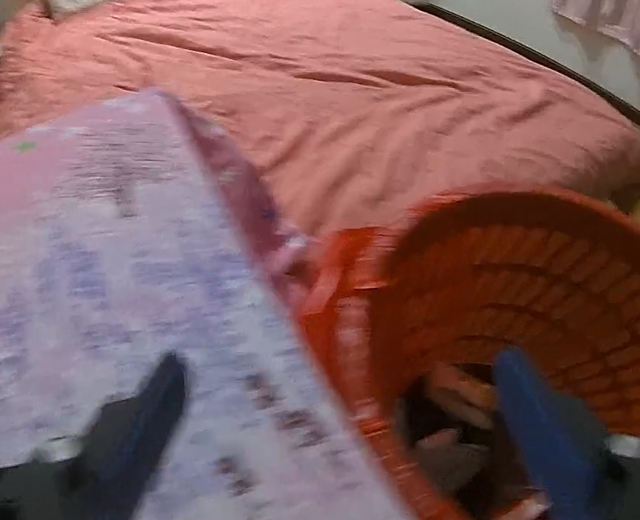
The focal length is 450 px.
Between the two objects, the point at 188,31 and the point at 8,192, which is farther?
the point at 188,31

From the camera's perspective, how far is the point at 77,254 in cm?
24.3

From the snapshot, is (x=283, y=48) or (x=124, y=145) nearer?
(x=124, y=145)

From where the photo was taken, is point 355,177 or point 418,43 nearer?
point 355,177

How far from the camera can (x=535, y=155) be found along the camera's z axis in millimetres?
754

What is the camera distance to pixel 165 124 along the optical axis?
342mm

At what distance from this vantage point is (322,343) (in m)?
0.216

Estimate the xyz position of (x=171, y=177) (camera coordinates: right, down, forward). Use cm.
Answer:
(-10.0, -5.5, 29.2)

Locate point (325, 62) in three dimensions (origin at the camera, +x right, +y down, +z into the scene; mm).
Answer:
(10, -478, 1033)

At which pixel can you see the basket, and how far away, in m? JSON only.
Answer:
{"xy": [570, 219], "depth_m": 0.302}

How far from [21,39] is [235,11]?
82.8cm

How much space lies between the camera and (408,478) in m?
0.172

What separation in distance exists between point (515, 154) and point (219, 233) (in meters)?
0.665

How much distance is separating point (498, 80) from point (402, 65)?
0.239 metres

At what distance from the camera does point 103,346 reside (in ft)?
0.664

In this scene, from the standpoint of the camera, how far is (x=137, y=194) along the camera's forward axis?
28.1 centimetres

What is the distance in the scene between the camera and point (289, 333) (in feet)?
0.695

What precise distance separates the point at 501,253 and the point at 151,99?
330 mm

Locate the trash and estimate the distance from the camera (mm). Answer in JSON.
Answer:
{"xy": [452, 454], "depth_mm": 374}
